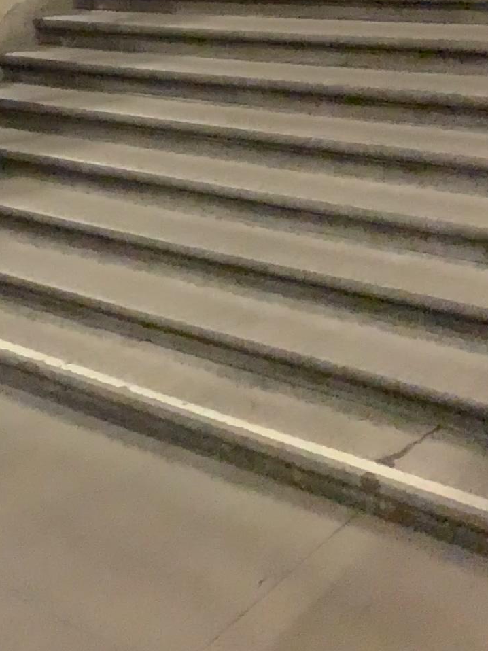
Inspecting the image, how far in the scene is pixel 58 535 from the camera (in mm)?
2918

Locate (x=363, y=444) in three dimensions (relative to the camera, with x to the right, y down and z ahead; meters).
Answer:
(0.34, 0.34, 3.14)

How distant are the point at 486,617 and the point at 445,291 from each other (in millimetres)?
1057

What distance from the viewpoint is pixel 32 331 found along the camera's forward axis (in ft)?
12.6

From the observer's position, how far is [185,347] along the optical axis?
3.75m

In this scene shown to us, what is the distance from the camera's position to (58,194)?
435 centimetres

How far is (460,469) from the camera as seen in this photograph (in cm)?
297

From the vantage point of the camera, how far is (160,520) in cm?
299

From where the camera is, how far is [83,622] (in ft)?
8.46

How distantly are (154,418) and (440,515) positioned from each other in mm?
978

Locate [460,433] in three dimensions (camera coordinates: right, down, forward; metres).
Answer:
(0.61, 0.31, 3.14)

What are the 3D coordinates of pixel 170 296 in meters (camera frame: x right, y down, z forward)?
(-0.26, -0.10, 3.81)

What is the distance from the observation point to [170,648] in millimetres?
2497

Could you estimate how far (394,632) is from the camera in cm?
256
